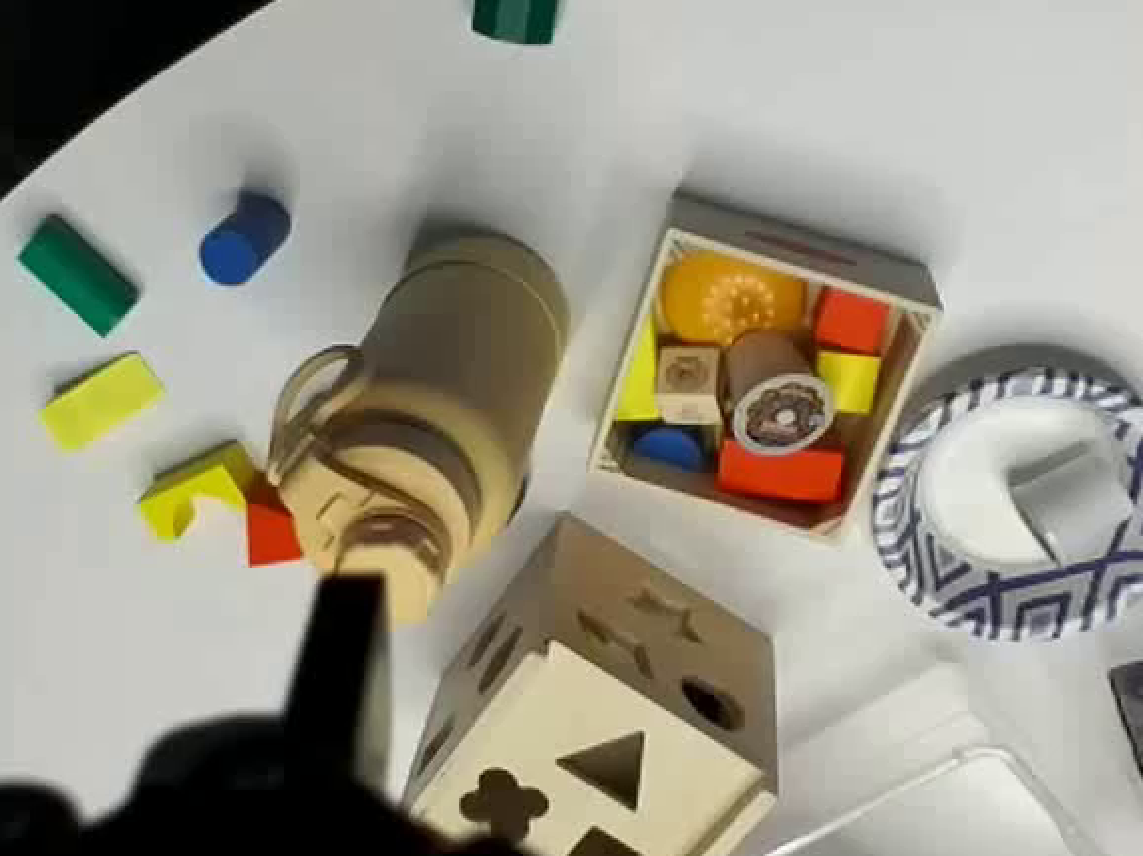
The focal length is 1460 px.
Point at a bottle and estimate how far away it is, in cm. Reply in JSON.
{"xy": [398, 449], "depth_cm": 53.8}
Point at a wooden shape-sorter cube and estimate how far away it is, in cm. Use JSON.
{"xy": [601, 712], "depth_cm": 69.7}
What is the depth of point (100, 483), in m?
0.864
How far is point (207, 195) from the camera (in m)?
0.773
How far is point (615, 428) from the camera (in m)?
0.765
